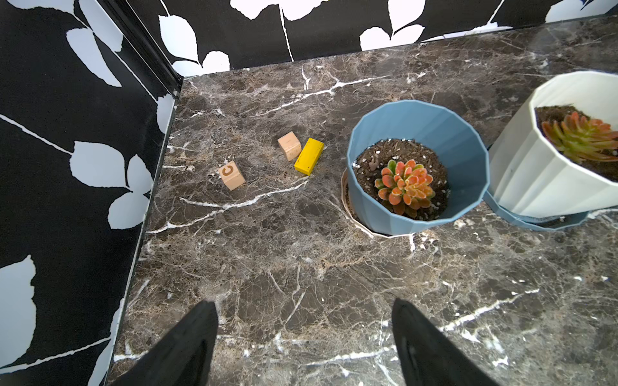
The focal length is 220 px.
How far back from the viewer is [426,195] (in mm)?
239

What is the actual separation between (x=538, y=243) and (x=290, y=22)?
54.0cm

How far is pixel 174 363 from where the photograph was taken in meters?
0.064

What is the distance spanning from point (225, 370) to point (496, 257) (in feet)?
1.236

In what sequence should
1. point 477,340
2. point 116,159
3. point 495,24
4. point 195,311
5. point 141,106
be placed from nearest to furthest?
point 195,311 → point 477,340 → point 116,159 → point 141,106 → point 495,24

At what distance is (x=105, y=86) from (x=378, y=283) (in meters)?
0.533

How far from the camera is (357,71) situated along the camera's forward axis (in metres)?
0.454

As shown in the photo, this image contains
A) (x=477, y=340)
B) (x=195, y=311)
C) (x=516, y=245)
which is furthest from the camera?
(x=516, y=245)

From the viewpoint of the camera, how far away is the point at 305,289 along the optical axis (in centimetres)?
29.8

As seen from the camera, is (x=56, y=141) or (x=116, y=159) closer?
(x=56, y=141)

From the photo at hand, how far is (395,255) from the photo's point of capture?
30.2cm

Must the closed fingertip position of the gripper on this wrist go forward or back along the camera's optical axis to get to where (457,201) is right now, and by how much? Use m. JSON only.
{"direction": "forward", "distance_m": 0.135}

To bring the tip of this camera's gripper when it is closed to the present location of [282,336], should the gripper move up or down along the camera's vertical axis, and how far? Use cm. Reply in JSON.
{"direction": "down", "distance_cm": 13.0}

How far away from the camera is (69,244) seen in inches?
11.80

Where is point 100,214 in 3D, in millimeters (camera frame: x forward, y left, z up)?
(344, 323, -41)

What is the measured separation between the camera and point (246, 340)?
282 mm

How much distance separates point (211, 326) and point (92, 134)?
0.414 meters

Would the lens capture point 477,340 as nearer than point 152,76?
Yes

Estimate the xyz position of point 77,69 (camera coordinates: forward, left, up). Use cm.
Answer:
(33.0, 34.6, 16.9)

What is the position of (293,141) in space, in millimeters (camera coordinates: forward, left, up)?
(364, 17, 72)

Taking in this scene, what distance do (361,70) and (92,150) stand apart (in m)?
0.501

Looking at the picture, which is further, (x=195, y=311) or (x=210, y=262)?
(x=210, y=262)

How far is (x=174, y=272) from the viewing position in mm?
329

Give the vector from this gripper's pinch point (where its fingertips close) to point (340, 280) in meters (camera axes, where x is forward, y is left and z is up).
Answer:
(0.202, -0.050, -0.070)

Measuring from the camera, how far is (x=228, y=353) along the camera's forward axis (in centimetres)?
27.9

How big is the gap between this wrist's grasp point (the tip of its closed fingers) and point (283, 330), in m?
0.226

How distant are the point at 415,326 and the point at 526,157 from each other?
0.263 m
